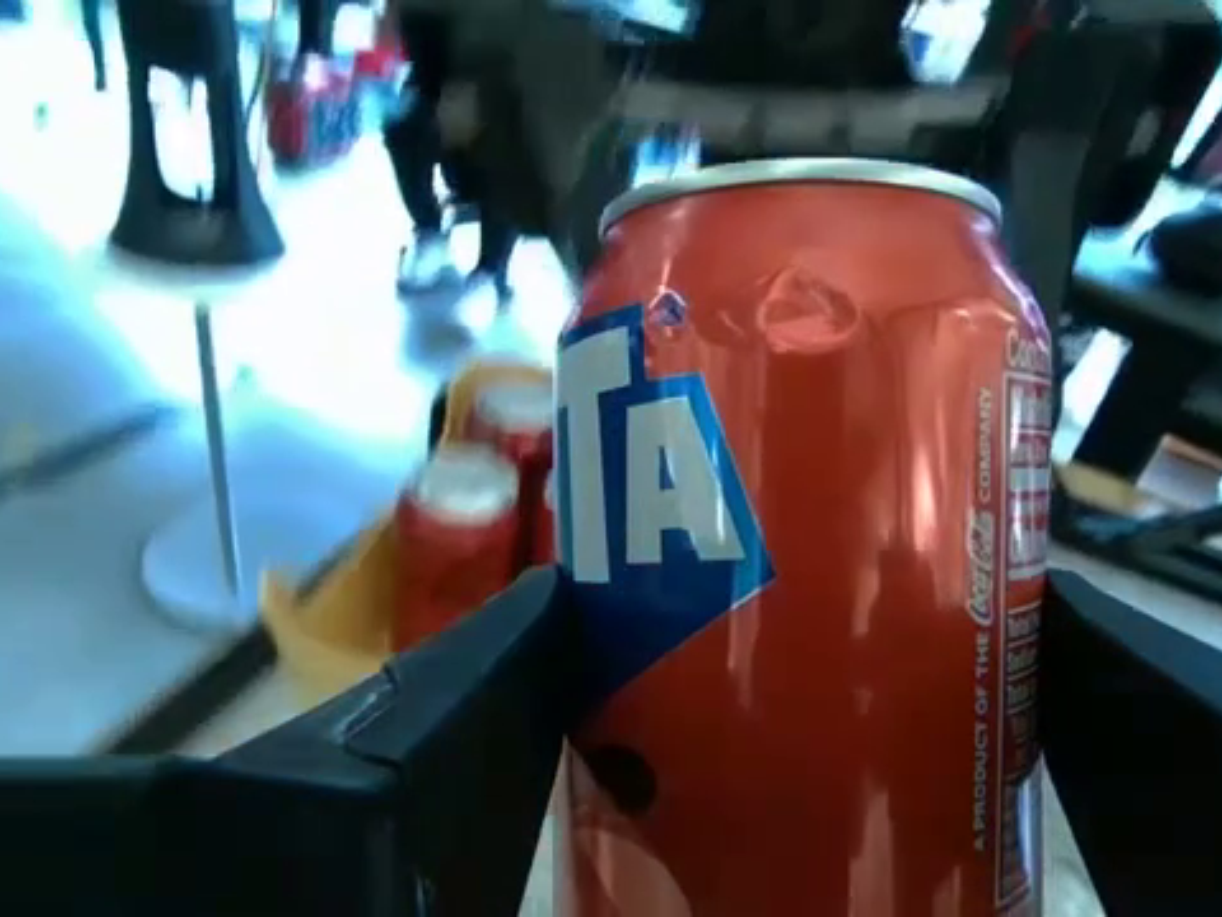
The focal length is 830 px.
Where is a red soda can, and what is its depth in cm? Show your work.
Location: (456, 508)
Edges: (400, 546), (514, 549)
Span in pixels = sqrt((514 - 400)**2 + (549 - 546)**2) = 114 px
Actual span ~ 5.7 cm
Distance from the camera = focal length * actual span / span in pixels = 830 * 5.7 / 114 = 41.5 cm
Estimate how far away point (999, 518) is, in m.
0.083
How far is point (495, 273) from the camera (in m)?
3.191
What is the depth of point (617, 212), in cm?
9.5
